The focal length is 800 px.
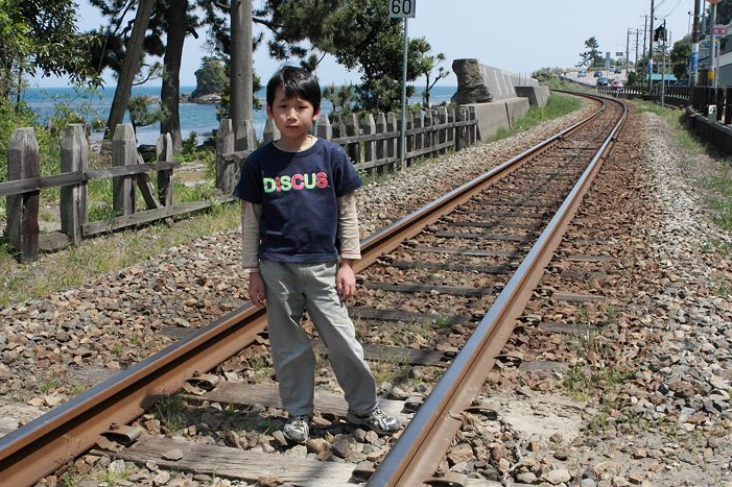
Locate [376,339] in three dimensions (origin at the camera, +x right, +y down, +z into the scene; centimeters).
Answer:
(6, 55, 455)

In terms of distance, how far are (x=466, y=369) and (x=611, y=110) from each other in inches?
1414

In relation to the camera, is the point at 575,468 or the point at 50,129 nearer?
the point at 575,468

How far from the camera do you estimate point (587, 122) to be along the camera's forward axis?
27259 millimetres

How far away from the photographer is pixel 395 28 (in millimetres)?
27474

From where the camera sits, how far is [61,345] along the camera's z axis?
4.50 meters

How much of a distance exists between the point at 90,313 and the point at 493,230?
4.17m

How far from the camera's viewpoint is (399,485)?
2758 mm

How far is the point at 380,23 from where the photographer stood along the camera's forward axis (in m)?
27.8

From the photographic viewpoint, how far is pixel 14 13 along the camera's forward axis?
11400 mm

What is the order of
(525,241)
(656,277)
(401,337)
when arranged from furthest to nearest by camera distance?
(525,241) → (656,277) → (401,337)

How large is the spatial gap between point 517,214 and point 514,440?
555 centimetres

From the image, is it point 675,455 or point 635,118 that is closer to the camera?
point 675,455

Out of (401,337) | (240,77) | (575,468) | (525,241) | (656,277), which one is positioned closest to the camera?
(575,468)

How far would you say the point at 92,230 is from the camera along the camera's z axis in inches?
272

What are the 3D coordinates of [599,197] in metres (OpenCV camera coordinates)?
(2.93, -0.58, 9.98)

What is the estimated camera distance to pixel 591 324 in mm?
4788

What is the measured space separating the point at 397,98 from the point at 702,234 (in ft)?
64.7

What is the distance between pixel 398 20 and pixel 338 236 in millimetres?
25004

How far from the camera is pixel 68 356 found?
14.2ft

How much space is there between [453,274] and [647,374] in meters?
2.28

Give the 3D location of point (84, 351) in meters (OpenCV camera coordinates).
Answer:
(-1.55, 0.60, 4.37)

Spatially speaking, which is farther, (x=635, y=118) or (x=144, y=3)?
(x=635, y=118)
